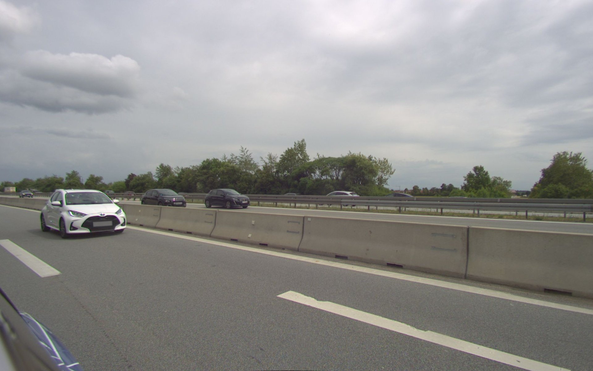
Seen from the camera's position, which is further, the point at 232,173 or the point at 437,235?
the point at 232,173

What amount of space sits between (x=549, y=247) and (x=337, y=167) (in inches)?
1875

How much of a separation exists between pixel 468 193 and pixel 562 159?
21.1 m

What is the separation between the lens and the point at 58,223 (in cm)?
1035

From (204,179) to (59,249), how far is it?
72372 mm

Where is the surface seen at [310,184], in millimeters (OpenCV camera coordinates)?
(3215, -55, 53087)

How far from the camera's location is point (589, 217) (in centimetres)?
1496

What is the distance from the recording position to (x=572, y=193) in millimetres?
48393

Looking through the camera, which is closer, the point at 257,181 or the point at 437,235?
the point at 437,235

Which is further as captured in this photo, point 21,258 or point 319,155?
point 319,155

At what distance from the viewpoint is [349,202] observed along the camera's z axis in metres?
20.0

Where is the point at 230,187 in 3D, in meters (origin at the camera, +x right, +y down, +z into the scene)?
(-14.40, 0.76, 72.23)

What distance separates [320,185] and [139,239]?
43523 mm

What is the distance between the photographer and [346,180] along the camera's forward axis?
50.9 m

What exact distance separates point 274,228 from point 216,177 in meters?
72.7

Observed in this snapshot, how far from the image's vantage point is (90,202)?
38.1 feet

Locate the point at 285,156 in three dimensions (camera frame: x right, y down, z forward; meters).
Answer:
(-1.38, -5.52, 63.02)

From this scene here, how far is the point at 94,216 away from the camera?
11201 millimetres

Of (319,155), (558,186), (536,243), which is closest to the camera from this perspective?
(536,243)

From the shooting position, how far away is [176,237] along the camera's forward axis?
9412 mm

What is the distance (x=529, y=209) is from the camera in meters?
14.0

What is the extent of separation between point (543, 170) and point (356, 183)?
37300 mm

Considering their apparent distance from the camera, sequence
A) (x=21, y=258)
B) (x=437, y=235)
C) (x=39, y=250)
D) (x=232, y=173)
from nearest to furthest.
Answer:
1. (x=437, y=235)
2. (x=21, y=258)
3. (x=39, y=250)
4. (x=232, y=173)
